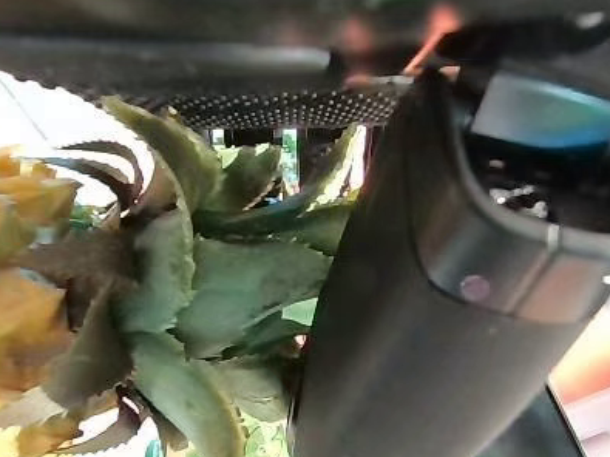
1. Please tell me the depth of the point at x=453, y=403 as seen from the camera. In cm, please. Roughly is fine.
approx. 7 cm
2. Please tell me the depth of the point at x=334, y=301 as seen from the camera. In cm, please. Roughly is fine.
approx. 7 cm
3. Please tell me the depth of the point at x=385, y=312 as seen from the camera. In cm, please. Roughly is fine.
approx. 6 cm
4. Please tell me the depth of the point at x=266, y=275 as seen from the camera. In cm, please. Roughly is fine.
approx. 9 cm
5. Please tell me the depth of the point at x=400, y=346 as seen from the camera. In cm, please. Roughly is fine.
approx. 6 cm
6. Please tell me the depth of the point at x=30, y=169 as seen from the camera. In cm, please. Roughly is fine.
approx. 9 cm
